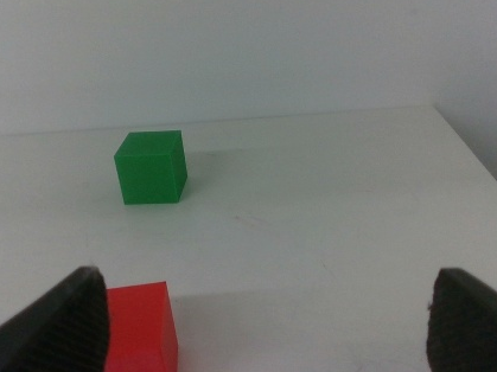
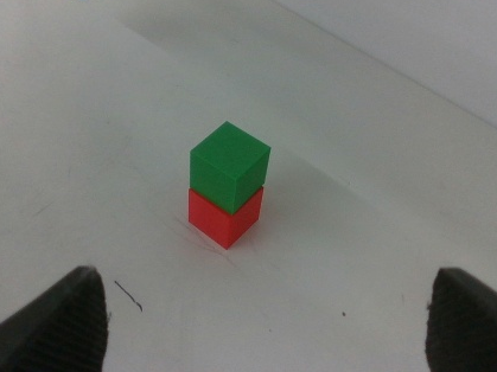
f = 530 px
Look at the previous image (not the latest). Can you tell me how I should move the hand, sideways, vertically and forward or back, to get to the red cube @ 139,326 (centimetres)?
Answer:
left: 5.7, then down: 9.9, then forward: 12.4
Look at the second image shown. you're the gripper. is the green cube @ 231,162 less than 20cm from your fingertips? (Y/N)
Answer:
N
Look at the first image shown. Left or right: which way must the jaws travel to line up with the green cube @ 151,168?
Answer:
left
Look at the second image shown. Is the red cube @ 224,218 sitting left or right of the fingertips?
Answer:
left
